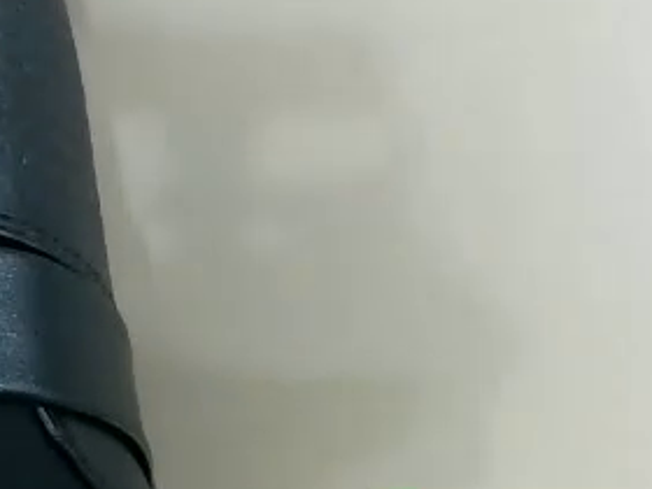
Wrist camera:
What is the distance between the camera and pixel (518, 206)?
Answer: 21.6 centimetres
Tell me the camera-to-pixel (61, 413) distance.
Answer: 10.9 centimetres
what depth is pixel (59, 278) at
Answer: 11.9 centimetres
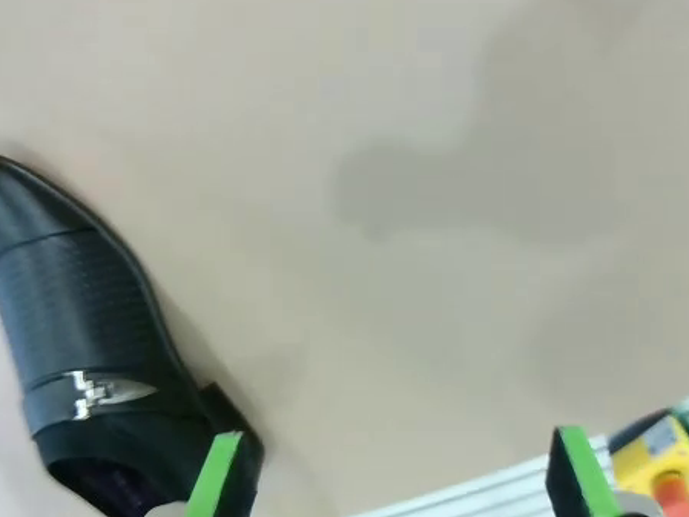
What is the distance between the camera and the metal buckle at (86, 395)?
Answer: 25.3 centimetres
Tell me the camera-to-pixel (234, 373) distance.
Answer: 32.6 centimetres
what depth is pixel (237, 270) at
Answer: 29.2 centimetres
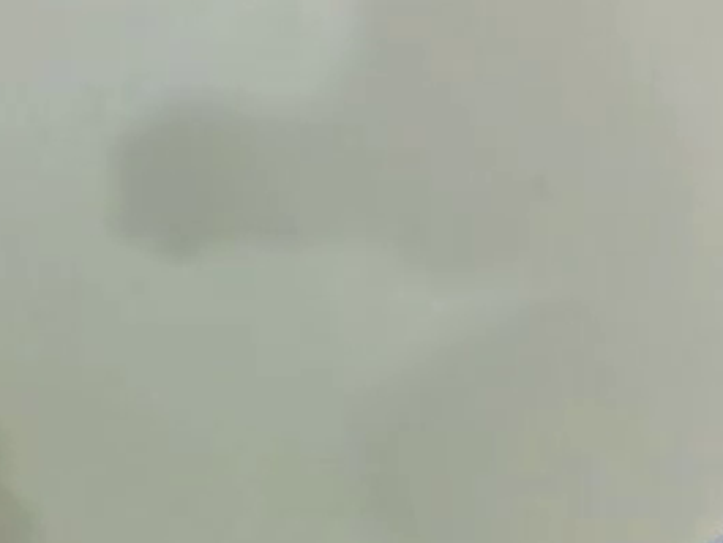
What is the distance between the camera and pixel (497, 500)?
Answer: 32.7 centimetres
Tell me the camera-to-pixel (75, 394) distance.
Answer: 30.3 centimetres
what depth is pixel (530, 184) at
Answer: 29.0 centimetres
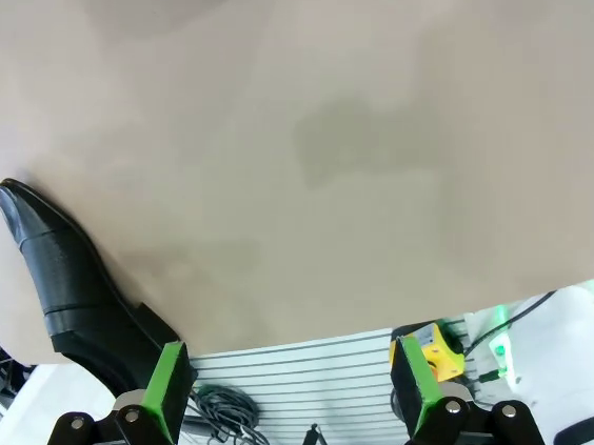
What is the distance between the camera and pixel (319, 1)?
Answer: 18.9 centimetres
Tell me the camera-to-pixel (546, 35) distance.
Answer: 16.5 centimetres
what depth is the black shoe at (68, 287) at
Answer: 31.0 centimetres
